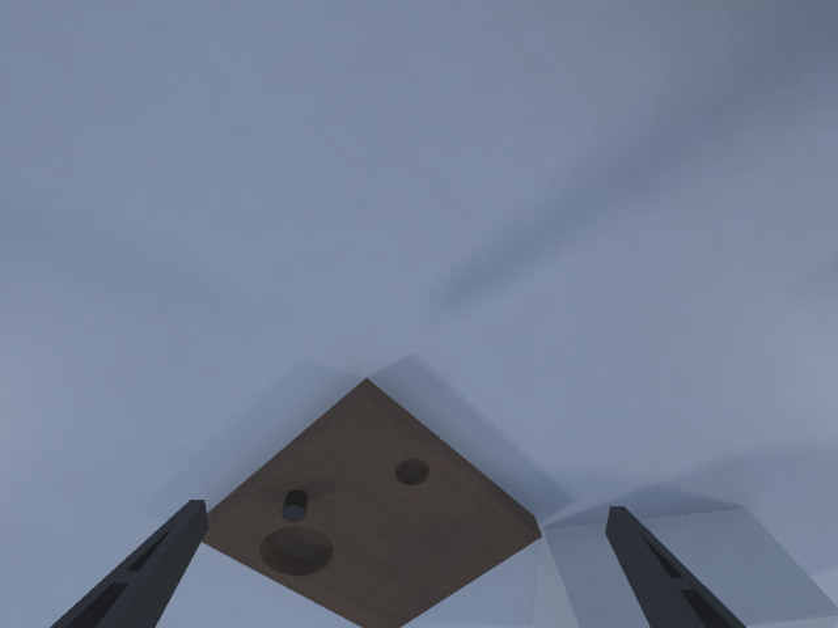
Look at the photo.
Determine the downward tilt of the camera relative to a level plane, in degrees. 65 degrees.
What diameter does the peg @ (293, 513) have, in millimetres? 8 mm.
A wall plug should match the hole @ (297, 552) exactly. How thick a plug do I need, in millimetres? 29 mm.
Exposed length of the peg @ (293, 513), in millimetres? 7 mm.
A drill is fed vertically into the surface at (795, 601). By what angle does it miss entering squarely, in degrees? 90 degrees.
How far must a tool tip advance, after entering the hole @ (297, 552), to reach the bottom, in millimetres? 8 mm.
